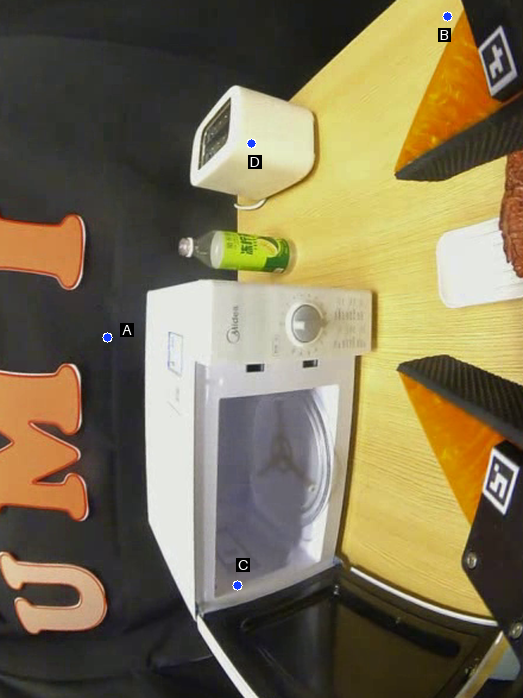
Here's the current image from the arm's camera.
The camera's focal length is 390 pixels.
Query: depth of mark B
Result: 0.261 metres
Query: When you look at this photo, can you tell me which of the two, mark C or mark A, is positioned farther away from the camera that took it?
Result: mark A
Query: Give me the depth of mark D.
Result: 0.496 metres
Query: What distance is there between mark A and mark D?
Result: 0.548 metres
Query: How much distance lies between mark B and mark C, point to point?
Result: 0.779 metres
